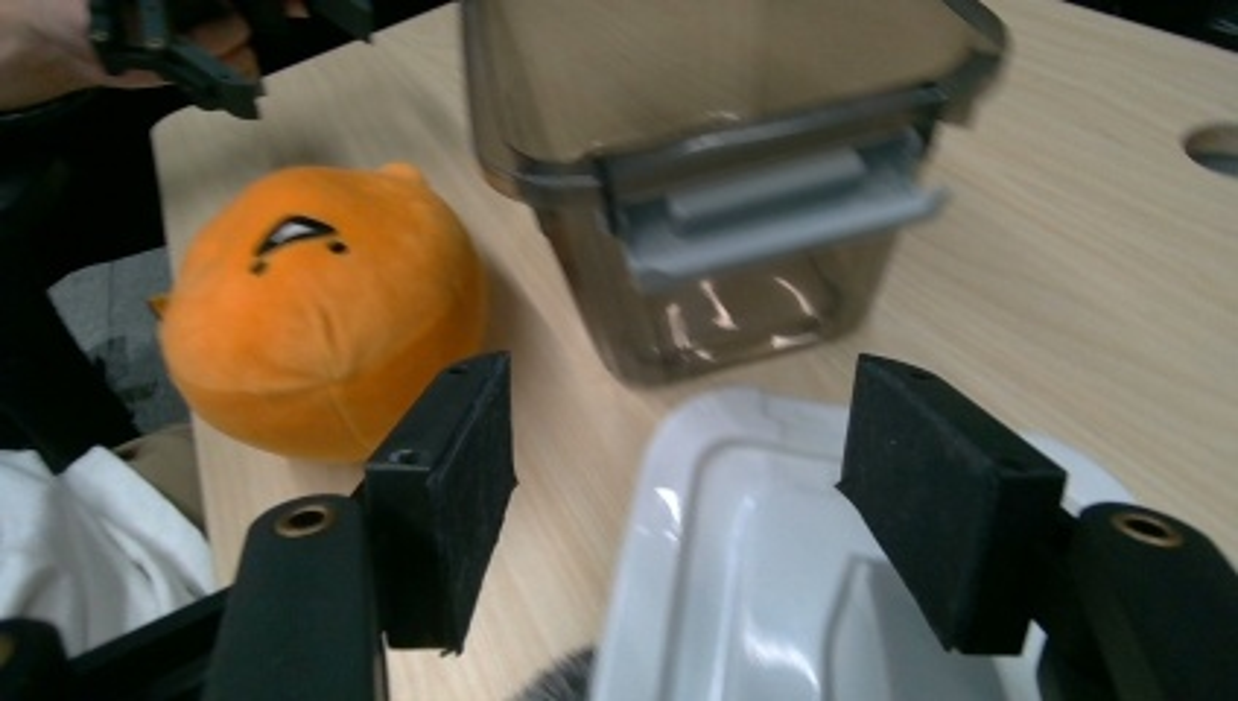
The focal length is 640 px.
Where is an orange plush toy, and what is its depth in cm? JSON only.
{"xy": [325, 308], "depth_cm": 21.2}
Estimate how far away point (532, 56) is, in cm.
35.2
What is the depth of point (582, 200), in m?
0.177
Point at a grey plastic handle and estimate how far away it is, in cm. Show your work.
Pixel: (813, 200)
Opposite edges: (627, 249), (912, 175)
Size in pixels = √((912 - 627)² + (249 - 175)²) = 294 px
Physical size ≈ 8.8 cm
Distance from the camera = focal length · physical size / size in pixels = 640 · 8.8 / 294 = 19.2 cm
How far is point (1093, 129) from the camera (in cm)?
34.7
